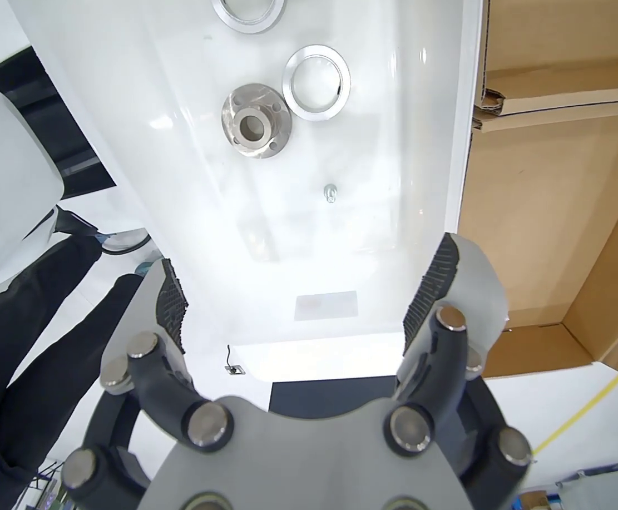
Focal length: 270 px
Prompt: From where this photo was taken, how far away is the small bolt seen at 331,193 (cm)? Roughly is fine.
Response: Close to 26cm.

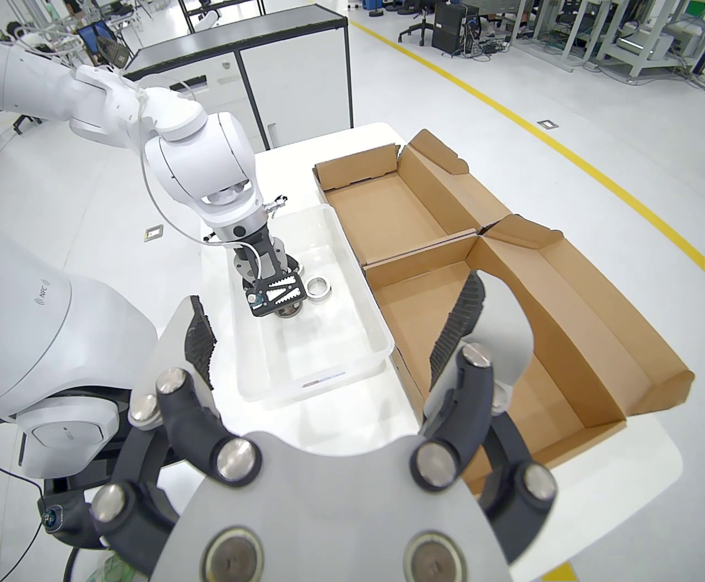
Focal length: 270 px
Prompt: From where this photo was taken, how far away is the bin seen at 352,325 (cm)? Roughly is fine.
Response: Close to 45cm.

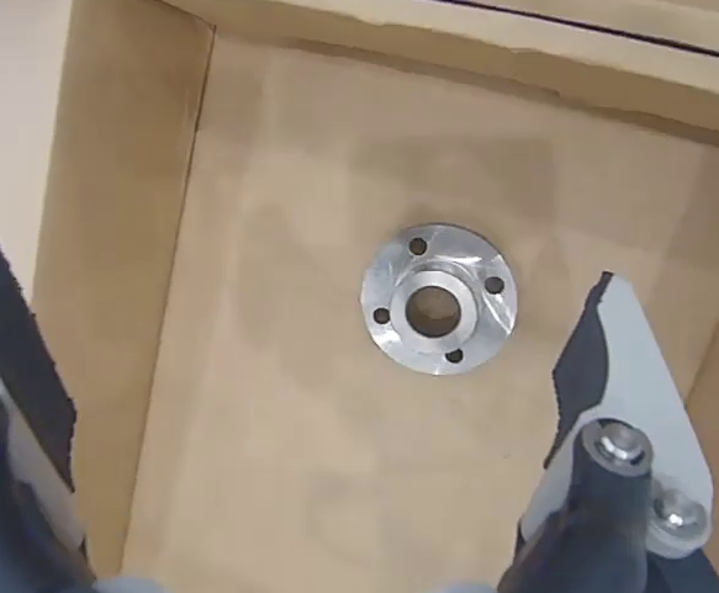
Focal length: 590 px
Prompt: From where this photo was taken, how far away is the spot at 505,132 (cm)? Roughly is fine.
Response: Close to 21cm.

